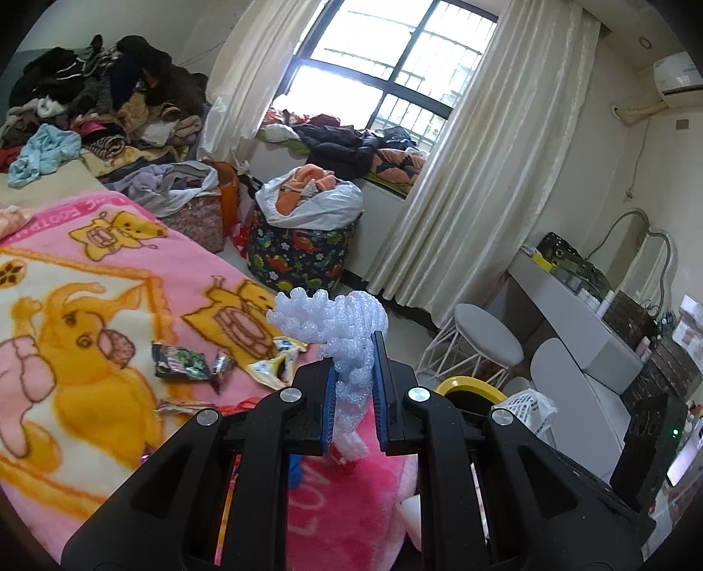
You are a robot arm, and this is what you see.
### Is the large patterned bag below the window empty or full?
Full

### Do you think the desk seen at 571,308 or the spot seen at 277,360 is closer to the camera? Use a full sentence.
Between the spot seen at 277,360 and the desk seen at 571,308, the nearer to the camera turns out to be the spot seen at 277,360.

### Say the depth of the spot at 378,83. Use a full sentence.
The spot at 378,83 appears at a camera distance of 71.6 inches.

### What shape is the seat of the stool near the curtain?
Round

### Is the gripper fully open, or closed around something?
Closed around something

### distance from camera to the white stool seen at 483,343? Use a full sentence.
The estimated depth of the white stool seen at 483,343 from the camera is 33.4 inches.

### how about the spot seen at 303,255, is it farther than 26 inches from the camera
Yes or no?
Yes

